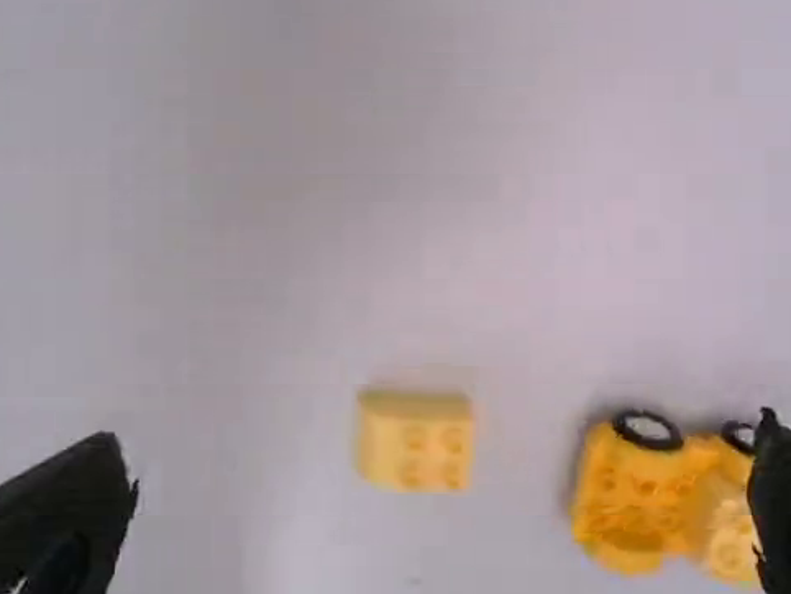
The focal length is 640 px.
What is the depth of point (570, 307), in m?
0.265
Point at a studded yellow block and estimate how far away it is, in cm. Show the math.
Location: (414, 442)
Edges: (355, 440), (473, 440)
Span in the image = 473 - 355 = 118 px
Physical span ≈ 5.0 cm
Distance from the camera = focal length × physical span / span in the image = 640 × 5.0 / 118 = 27.1 cm
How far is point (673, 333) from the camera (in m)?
0.269
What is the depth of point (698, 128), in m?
0.250
